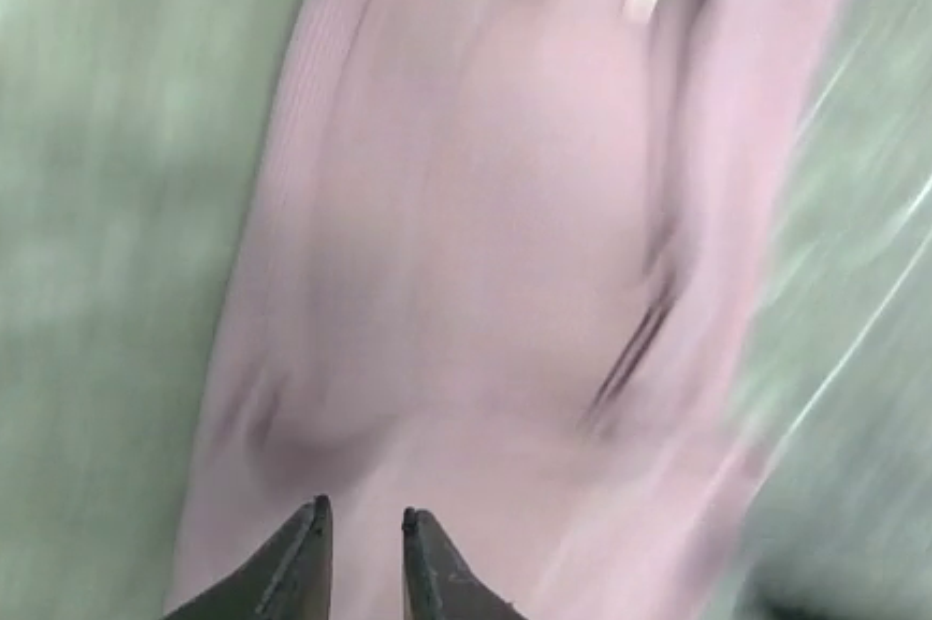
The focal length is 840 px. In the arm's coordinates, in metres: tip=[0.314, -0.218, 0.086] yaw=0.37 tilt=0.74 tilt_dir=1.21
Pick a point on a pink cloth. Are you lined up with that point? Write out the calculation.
Pink cloth: at (518, 159)
Going straight down, the gripper lands at: (216, 401)
Error right in the image ≈ 0.090 m
Error up in the image ≈ 0.057 m
Image right, in the arm's axes = (cos(yaw), sin(yaw)) = (cos(0.37), sin(0.37)) = (0.932, 0.362)
Image up, in the arm's axes = (-sin(yaw), cos(yaw)) = (-0.362, 0.932)
Move = error right × image right + error up × image up = 0.090 × (0.932, 0.362) + 0.057 × (-0.362, 0.932) = (0.063, 0.086) m
New position = tip + move = (0.314, -0.218) + (0.063, 0.086) = (0.377, -0.132) m
Distance to move = √(0.063² + 0.086²) = 0.107 m
Lined up (within 0.02 m)? 0.107 ≥ 0.02, so no
